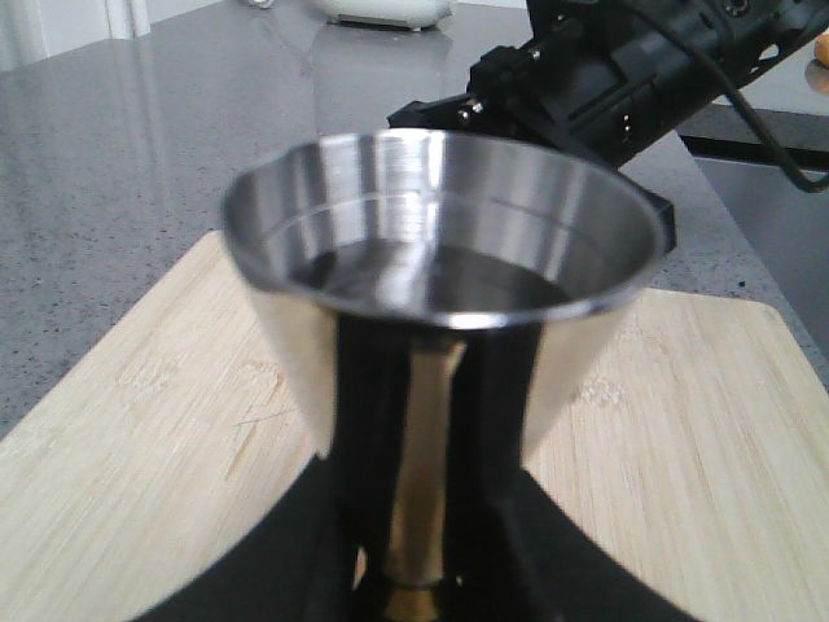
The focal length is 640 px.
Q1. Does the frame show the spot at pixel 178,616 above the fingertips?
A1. no

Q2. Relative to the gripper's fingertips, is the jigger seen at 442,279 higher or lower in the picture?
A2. higher

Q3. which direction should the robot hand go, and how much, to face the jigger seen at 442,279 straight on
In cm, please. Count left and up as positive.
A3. [0, 4]

